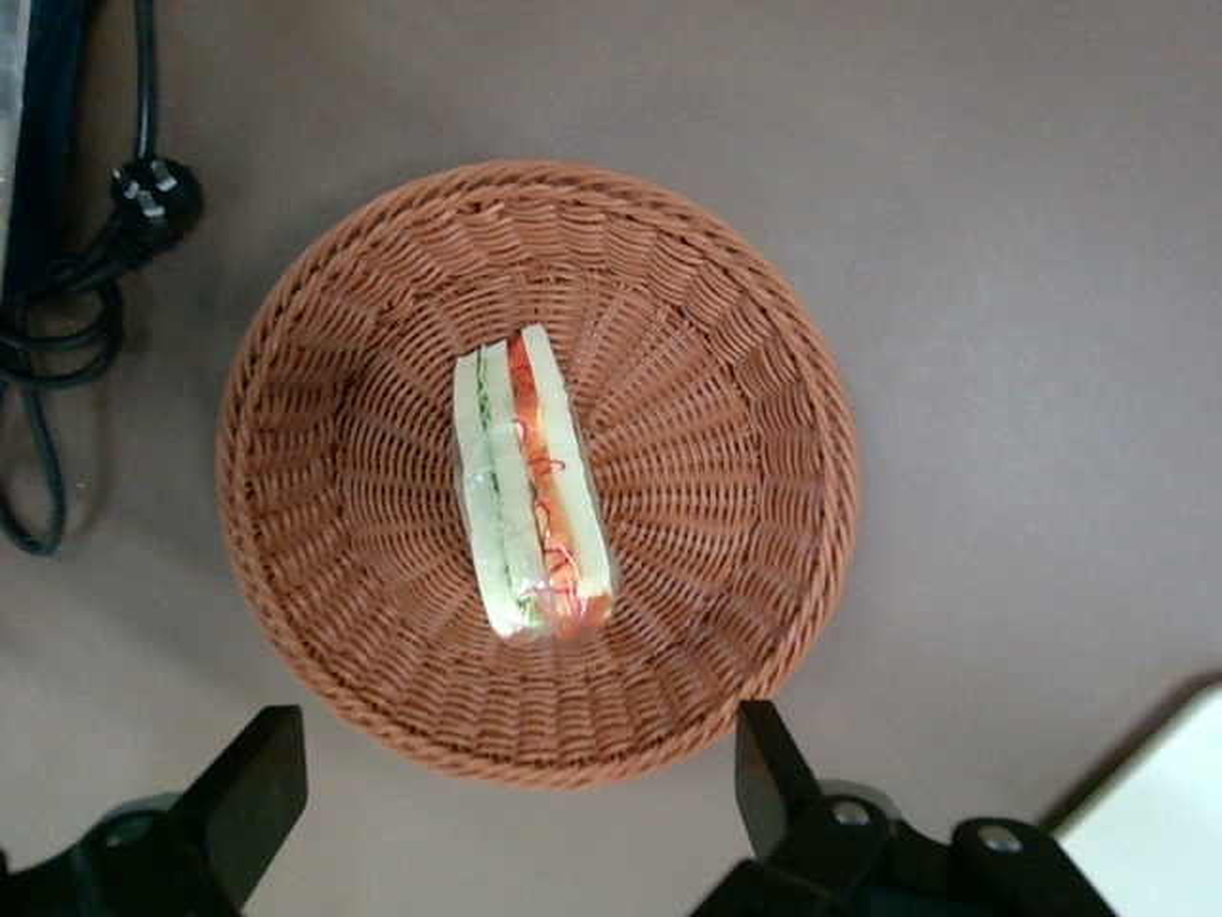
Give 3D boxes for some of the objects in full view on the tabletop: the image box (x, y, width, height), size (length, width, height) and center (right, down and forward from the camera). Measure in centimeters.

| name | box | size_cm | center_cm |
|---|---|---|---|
| black power plug | [111, 155, 93, 114] | [5.6, 3.2, 3.0] | [-22.0, -11.9, 36.5] |

